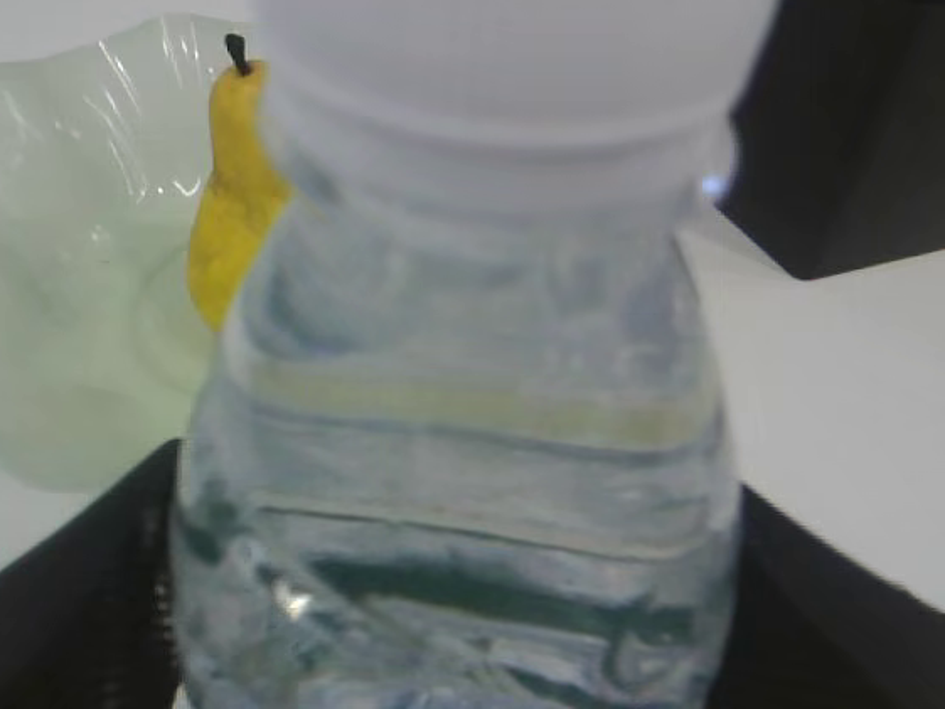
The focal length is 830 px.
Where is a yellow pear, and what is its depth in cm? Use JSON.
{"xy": [243, 199], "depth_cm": 22.2}
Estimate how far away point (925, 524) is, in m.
0.218
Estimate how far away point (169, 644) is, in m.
0.104
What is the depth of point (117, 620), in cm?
8.9
